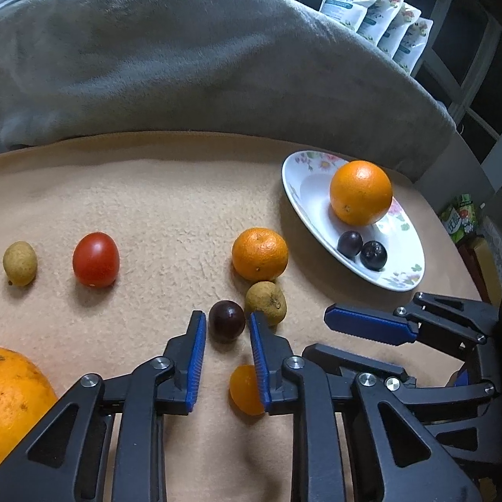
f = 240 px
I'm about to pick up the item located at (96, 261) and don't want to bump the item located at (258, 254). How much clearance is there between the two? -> ~0.069 m
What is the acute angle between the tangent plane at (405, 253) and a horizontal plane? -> ~36°
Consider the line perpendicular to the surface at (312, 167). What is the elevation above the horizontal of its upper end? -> ~60°
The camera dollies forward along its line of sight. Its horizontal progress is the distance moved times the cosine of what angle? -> ~51°
